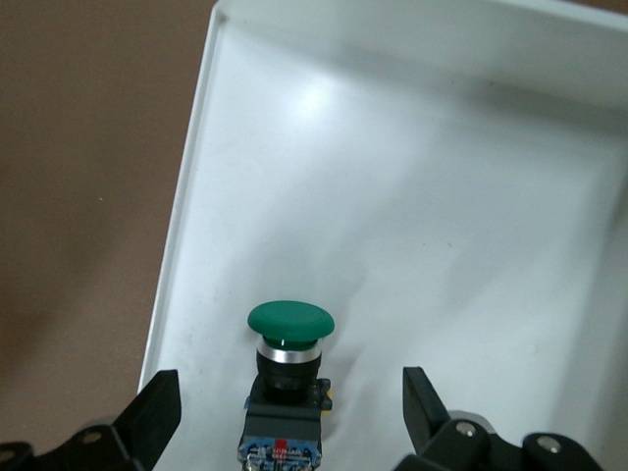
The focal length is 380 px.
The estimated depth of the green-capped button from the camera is 16.1 cm.
